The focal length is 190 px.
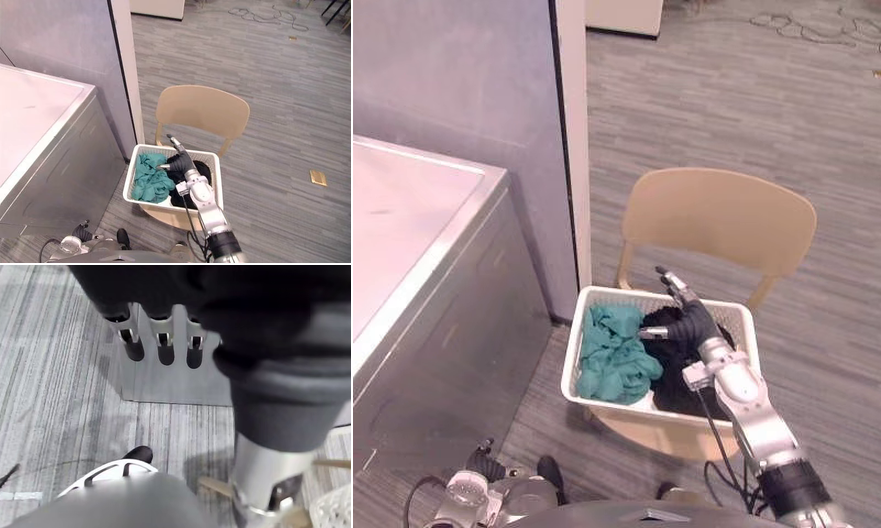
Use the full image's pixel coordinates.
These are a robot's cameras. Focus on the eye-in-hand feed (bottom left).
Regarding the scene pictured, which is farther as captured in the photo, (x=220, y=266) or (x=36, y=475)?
(x=36, y=475)

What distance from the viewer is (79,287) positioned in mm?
677

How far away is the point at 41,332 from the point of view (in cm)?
60.8

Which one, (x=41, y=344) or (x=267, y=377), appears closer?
(x=267, y=377)

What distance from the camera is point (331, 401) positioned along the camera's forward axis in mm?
45

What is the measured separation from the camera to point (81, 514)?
0.569ft

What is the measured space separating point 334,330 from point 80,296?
785 millimetres

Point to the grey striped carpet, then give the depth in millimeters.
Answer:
(51,363), 589 millimeters

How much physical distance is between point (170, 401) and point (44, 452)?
1.155ft

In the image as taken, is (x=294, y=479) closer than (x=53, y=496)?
Yes

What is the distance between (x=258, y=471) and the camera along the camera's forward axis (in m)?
0.063

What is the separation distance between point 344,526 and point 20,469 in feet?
2.092

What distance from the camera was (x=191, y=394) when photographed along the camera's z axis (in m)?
0.584

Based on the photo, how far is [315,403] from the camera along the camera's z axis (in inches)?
1.83

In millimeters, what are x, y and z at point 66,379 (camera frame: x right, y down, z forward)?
(-310, -49, 585)

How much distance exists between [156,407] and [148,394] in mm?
61

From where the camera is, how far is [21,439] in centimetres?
52.2

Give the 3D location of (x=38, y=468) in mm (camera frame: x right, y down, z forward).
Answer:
(-340, 178, 512)
